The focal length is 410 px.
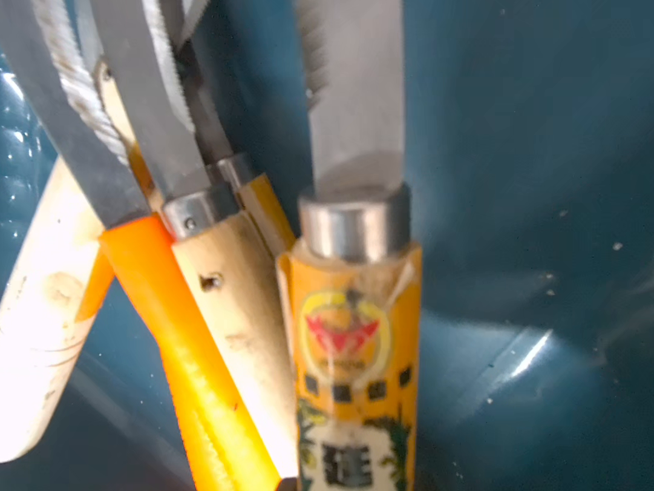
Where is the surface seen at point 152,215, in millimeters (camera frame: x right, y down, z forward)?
(-42, -6, 103)

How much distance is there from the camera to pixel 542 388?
0.11m

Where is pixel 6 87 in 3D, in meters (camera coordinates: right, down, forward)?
(-0.116, -0.053, 0.160)

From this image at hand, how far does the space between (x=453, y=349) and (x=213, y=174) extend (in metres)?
0.08

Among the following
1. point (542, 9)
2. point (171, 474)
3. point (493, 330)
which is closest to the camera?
point (542, 9)

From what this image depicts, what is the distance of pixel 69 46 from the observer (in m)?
0.09

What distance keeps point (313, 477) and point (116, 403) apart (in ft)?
0.60

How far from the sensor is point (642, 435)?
0.08 m

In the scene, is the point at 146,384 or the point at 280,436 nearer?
the point at 280,436

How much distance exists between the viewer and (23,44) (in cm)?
9.2

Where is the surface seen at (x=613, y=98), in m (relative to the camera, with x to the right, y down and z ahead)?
(0.062, -0.029, 0.084)

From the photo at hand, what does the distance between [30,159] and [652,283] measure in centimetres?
21.8

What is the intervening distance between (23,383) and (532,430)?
0.15 meters

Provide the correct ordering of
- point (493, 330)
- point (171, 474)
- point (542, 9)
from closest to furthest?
1. point (542, 9)
2. point (493, 330)
3. point (171, 474)

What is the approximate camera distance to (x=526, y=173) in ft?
0.32

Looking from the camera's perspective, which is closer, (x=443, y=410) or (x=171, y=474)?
(x=443, y=410)

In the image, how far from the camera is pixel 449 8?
9.2 centimetres

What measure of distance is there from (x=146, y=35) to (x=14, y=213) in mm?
140

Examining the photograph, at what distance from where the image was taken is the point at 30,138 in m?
0.17

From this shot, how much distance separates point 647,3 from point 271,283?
0.10 metres

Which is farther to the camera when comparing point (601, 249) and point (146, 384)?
point (146, 384)

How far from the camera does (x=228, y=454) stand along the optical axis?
0.12m

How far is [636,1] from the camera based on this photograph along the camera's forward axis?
77 mm
